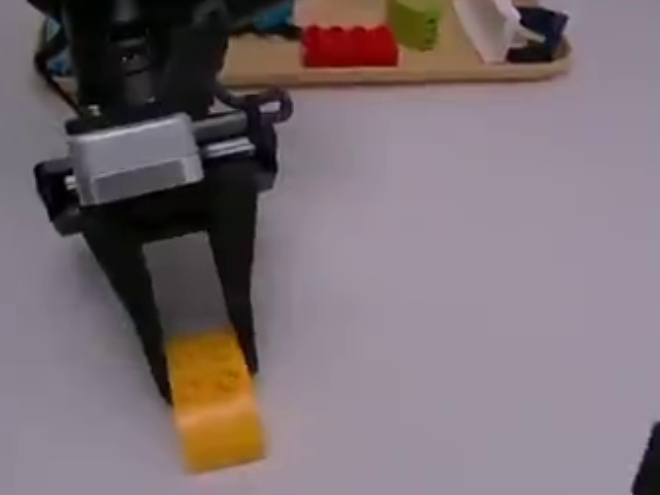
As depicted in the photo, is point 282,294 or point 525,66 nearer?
point 282,294

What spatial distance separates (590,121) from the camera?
509 mm

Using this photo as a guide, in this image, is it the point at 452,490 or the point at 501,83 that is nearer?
the point at 452,490

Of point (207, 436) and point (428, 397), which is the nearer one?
point (207, 436)

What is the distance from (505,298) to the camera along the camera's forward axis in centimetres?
38.8

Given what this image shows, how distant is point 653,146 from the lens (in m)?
0.493

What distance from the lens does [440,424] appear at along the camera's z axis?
0.333m

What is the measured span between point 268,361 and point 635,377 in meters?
0.163

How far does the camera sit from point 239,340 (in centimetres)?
32.9

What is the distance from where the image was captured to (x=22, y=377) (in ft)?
1.089

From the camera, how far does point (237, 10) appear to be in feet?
1.089

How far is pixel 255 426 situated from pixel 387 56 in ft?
0.985

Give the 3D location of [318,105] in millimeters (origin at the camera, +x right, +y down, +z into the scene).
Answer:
(-8, -93, 502)

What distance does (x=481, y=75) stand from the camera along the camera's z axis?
53.3cm

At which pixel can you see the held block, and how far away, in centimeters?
(213, 403), 30.5 centimeters

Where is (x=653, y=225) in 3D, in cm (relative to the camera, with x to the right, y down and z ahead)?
(17.6, -1.3, 43.7)

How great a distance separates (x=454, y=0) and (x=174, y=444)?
0.441m

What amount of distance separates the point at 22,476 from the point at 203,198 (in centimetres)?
12.9
